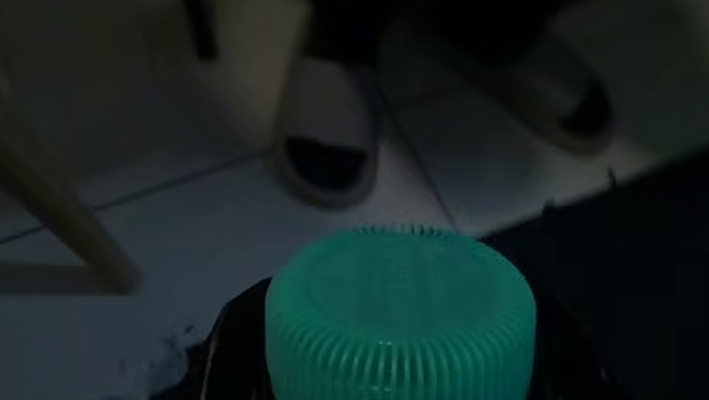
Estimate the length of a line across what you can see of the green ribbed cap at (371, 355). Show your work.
True span ~ 2.5 cm
Edge pixels: (267, 355), (532, 355)
Span in the image = 532 - 267 = 265 px
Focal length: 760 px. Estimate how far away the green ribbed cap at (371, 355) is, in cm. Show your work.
Depth = focal length * true span / span in the image = 760 * 2.5 / 265 = 7.2 cm
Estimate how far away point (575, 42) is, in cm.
82.3
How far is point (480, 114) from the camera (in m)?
0.77
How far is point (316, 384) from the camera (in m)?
0.07
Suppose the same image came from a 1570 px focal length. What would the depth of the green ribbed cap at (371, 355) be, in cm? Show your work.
Depth = focal length * true span / span in the image = 1570 * 2.5 / 265 = 14.8 cm
